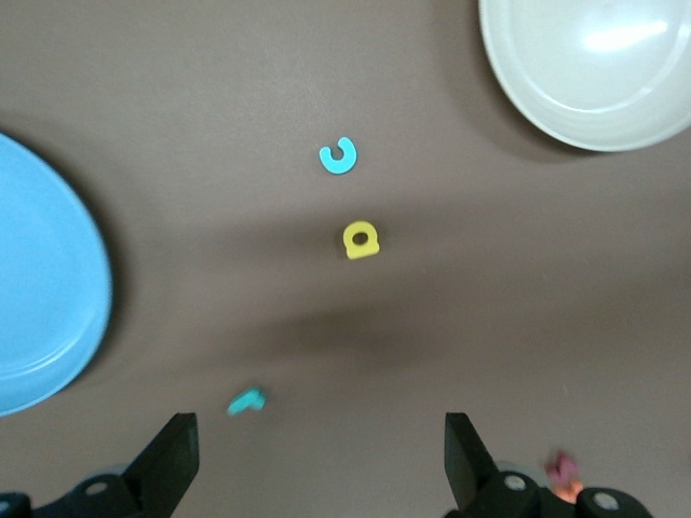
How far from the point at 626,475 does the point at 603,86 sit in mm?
345

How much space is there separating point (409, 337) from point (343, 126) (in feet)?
0.544

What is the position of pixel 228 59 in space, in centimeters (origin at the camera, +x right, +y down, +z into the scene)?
(-7.8, -13.3, 27.0)

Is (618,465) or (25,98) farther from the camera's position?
(618,465)

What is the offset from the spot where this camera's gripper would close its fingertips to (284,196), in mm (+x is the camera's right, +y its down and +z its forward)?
(-35, -109, 129)

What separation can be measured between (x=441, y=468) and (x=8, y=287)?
0.356 meters

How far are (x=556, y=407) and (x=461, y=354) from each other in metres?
0.105

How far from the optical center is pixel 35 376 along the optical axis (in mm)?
285

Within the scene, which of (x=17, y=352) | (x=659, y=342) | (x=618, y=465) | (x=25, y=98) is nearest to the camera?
(x=25, y=98)

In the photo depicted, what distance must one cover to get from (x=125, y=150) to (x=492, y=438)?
1.192ft

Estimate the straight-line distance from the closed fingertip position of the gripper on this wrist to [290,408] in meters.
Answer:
0.177

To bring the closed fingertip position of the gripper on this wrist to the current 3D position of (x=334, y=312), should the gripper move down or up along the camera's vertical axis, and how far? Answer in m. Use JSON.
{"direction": "up", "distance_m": 0.025}

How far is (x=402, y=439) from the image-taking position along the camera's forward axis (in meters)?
0.348

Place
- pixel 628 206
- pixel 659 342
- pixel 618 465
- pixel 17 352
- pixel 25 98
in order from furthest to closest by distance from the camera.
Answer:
pixel 618 465, pixel 659 342, pixel 628 206, pixel 17 352, pixel 25 98

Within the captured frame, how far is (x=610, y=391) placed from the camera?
364mm

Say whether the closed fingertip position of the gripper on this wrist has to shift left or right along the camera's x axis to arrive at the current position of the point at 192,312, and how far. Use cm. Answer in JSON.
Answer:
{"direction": "left", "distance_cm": 10.3}

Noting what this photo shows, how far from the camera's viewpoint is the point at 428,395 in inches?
13.48

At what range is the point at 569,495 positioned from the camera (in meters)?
0.380

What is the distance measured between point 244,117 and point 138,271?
0.426ft

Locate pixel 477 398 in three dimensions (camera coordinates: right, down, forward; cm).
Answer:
(10.8, 11.3, 34.9)

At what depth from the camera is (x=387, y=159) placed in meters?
0.297

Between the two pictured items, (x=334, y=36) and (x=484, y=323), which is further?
(x=484, y=323)

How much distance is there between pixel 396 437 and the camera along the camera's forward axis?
347mm

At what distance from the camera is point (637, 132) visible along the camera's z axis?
299mm

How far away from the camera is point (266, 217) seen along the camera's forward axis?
295 millimetres

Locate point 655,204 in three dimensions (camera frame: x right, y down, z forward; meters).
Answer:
(0.245, -0.047, 0.331)

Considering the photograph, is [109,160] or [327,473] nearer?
[109,160]
